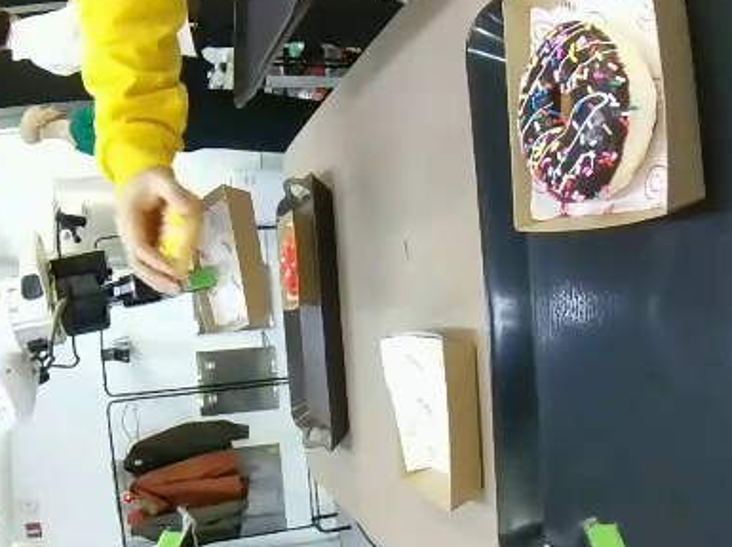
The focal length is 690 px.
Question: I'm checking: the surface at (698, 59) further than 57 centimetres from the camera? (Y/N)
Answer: N

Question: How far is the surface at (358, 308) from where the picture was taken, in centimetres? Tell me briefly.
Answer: From the lens, the surface at (358, 308) is about 84.4 centimetres away.

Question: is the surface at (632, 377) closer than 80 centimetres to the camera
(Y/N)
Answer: Y

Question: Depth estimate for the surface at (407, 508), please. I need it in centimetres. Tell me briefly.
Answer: The distance between the lens and the surface at (407, 508) is 71.2 centimetres.

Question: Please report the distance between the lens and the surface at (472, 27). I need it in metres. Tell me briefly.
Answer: The surface at (472, 27) is at a depth of 0.456 metres.

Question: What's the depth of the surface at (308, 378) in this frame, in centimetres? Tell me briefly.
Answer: The z-distance from the camera to the surface at (308, 378) is 111.0 centimetres.

